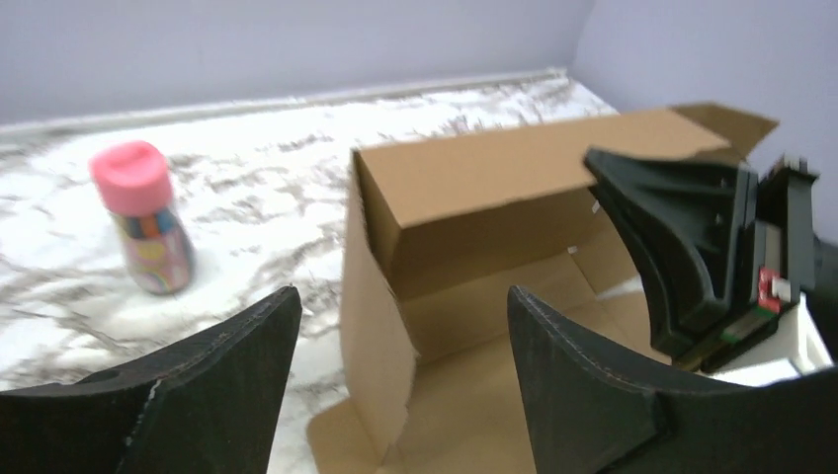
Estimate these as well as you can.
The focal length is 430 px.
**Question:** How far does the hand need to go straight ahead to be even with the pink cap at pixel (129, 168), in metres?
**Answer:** Close to 0.129 m.

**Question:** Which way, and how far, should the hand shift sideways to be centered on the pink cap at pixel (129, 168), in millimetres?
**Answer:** I'd say 178 mm left.

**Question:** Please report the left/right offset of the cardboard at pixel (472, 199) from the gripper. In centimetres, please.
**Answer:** Something like 3.3 cm right.

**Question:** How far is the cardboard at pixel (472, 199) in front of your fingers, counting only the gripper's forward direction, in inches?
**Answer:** 3.0 in forward.

